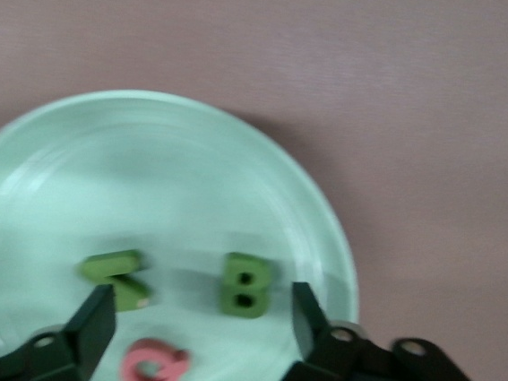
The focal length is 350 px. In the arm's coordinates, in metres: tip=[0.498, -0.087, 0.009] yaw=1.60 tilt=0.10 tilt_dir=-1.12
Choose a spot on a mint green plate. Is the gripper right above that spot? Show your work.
Mint green plate: at (157, 174)
Where the gripper would land: (206, 280)
Offset right in the picture ≈ -0.022 m
Offset up in the picture ≈ 0.056 m
Picture right, in the arm's axes = (cos(yaw), sin(yaw)) = (cos(1.60), sin(1.60)) = (-0.029, 1.000)
Picture up, in the arm's axes = (-sin(yaw), cos(yaw)) = (-1.000, -0.029)
Move = offset right × picture right + offset up × picture up = -0.022 × (-0.029, 1.000) + 0.056 × (-1.000, -0.029) = (-0.055, -0.024) m
Goal = tip + move = (0.498, -0.087) + (-0.055, -0.024) = (0.443, -0.111) m
Length of the move = √((-0.055)² + (-0.024)²) = 0.060 m
Lined up (within 0.02 m)? 0.060 ≥ 0.02, so no
